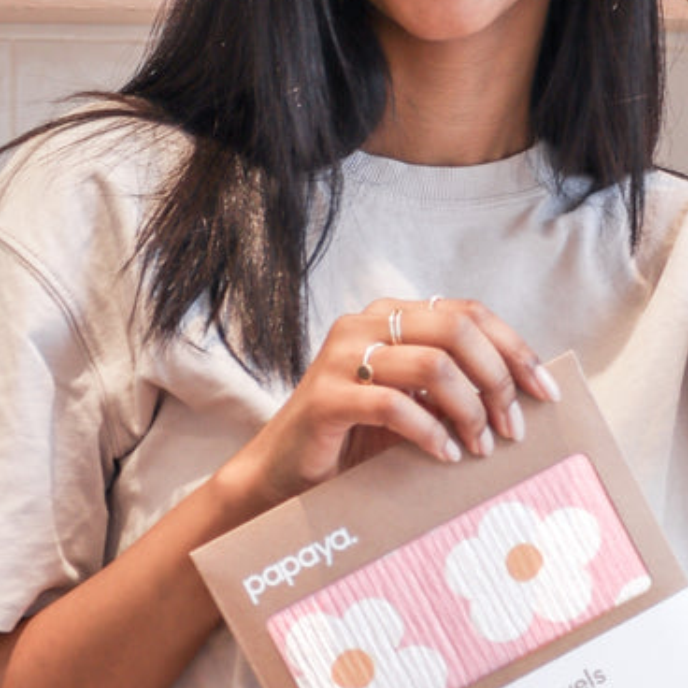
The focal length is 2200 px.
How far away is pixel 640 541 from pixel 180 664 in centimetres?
22

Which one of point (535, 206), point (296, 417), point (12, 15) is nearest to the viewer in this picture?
point (296, 417)

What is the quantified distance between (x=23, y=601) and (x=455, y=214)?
0.31 metres

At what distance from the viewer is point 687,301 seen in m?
1.17

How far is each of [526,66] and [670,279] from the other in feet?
0.50

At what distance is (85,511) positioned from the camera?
108 cm

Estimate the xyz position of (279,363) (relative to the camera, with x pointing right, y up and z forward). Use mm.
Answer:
(-32, -10, 1087)

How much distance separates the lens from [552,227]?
1.19m

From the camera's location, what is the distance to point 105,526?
1098mm

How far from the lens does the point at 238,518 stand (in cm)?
101

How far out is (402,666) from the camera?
98 cm

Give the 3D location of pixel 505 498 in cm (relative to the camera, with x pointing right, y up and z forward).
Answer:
(7, -7, 99)

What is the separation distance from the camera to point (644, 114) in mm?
1238

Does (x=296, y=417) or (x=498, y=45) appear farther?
(x=498, y=45)

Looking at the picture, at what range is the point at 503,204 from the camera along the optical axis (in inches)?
46.9

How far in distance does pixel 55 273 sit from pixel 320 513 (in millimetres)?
195

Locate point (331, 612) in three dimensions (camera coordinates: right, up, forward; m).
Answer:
(-0.01, -0.12, 0.98)

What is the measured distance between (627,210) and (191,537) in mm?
350

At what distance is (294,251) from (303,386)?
147 mm

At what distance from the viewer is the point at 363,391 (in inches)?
37.7

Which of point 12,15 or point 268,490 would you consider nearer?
point 268,490

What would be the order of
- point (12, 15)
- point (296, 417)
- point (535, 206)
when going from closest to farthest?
point (296, 417) < point (535, 206) < point (12, 15)
